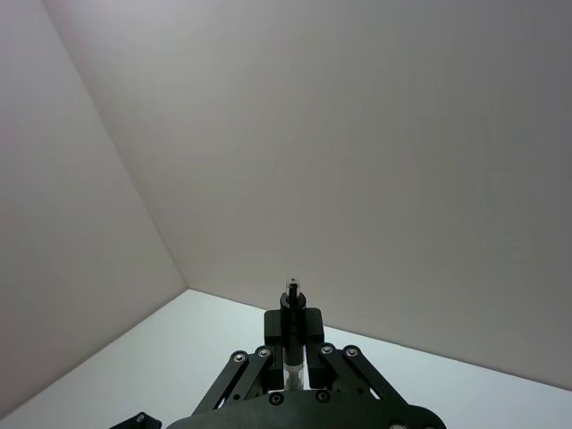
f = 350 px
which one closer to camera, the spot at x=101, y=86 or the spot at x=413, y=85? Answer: The spot at x=413, y=85.
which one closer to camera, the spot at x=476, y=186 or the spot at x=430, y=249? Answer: The spot at x=476, y=186.
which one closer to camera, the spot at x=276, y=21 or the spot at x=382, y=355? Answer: The spot at x=276, y=21.
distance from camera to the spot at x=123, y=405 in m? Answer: 0.674 m.
